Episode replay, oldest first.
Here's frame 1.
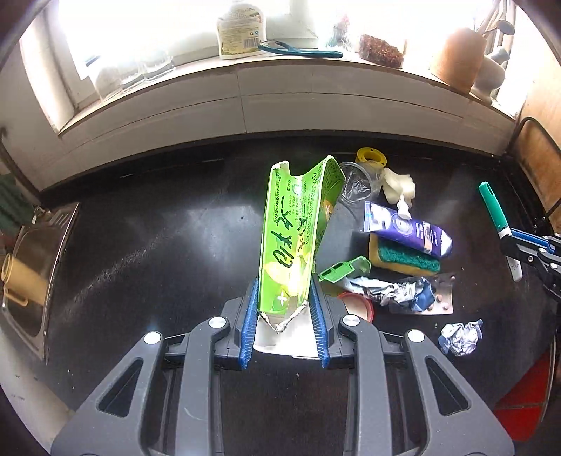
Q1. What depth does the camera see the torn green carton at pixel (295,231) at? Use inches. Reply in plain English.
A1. The torn green carton at pixel (295,231) lies at roughly 4.9 inches from the camera.

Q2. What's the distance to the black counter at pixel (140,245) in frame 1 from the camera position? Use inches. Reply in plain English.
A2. The estimated depth of the black counter at pixel (140,245) in frame 1 from the camera is 11.3 inches.

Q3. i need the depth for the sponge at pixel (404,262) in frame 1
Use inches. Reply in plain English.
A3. Measured from the camera, the sponge at pixel (404,262) in frame 1 is 8.9 inches away.

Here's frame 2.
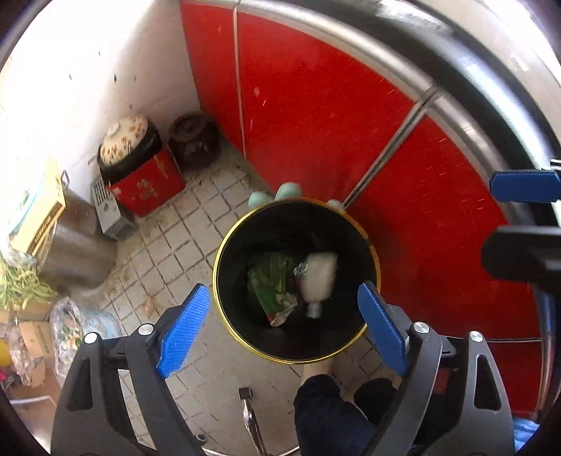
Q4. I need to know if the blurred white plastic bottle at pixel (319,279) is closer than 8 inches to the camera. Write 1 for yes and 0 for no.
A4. 0

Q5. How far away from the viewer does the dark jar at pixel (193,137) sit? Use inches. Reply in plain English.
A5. Relative to the camera, the dark jar at pixel (193,137) sits at a depth of 28.5 inches.

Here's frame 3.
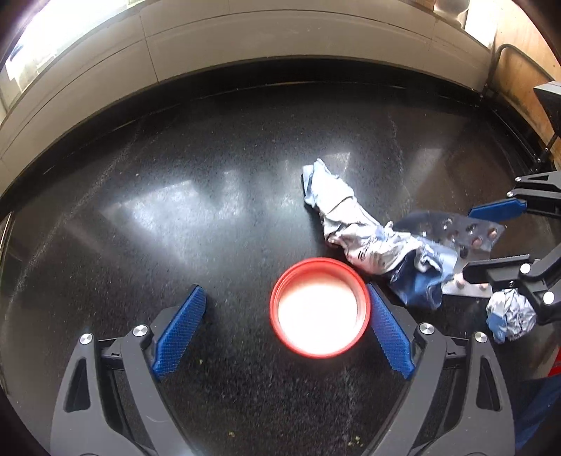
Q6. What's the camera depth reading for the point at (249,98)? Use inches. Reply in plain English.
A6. From the viewpoint of this photo, the point at (249,98) is 9.1 inches away.

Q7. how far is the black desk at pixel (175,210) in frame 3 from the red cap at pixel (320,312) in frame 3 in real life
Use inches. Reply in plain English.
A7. The 3D distance between the red cap at pixel (320,312) in frame 3 and the black desk at pixel (175,210) in frame 3 comes to 4.8 inches.

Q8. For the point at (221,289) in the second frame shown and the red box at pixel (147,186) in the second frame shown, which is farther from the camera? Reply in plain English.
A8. Of the pair the point at (221,289) in the second frame shown and the red box at pixel (147,186) in the second frame shown, the one farther out is the red box at pixel (147,186) in the second frame shown.

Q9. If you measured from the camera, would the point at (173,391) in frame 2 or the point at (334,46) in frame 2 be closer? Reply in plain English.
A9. Of the point at (173,391) in frame 2 and the point at (334,46) in frame 2, the one in front from the camera's view is the point at (334,46) in frame 2.

